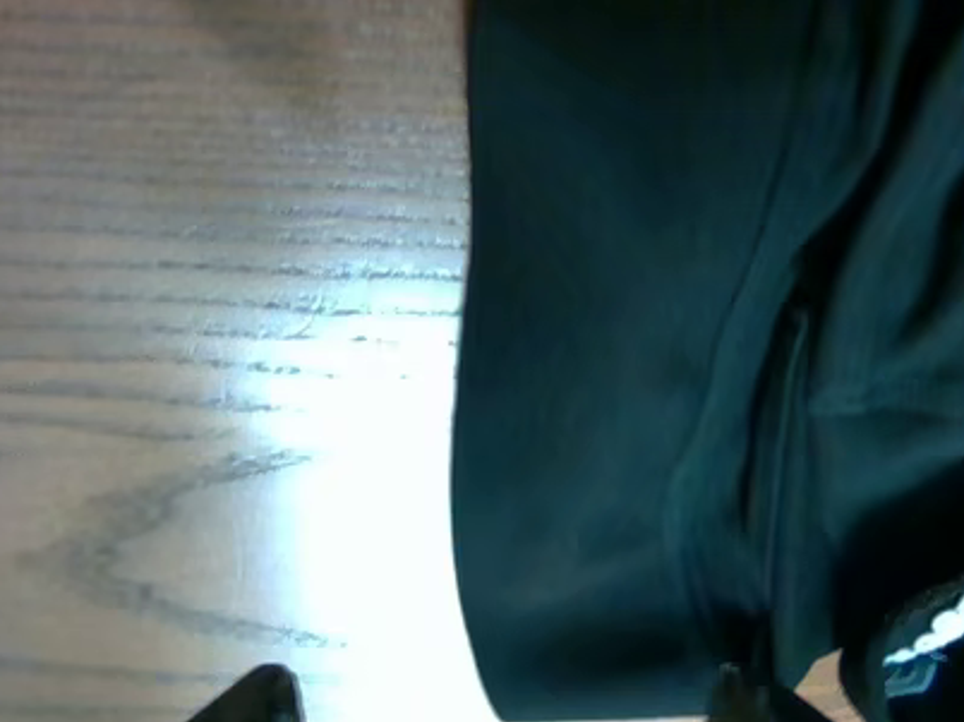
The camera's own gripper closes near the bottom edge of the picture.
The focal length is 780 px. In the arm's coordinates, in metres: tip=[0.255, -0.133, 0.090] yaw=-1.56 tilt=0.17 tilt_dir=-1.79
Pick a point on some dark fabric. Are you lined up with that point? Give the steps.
Dark fabric: pixel (866, 351)
Going straight down, the gripper lands at: (433, 369)
Error right in the image ~ 0.107 m
Error up in the image ~ 0.001 m
Image right, in the arm's axes = (cos(yaw), sin(yaw)) = (cos(-1.56), sin(-1.56)) = (0.011, -1.000)
Image up, in the arm's axes = (-sin(yaw), cos(yaw)) = (1.000, 0.011)
Move = error right * image right + error up * image up = 0.107 * (0.011, -1.000) + 0.001 * (1.000, 0.011) = (0.002, -0.107) m
Target = tip + move = (0.255, -0.133) + (0.002, -0.107) = (0.257, -0.240) m
Length of the move = sqrt(0.002**2 + (-0.107)**2) = 0.107 m
Lined up (within 0.02 m)? 0.107 >= 0.02, so no
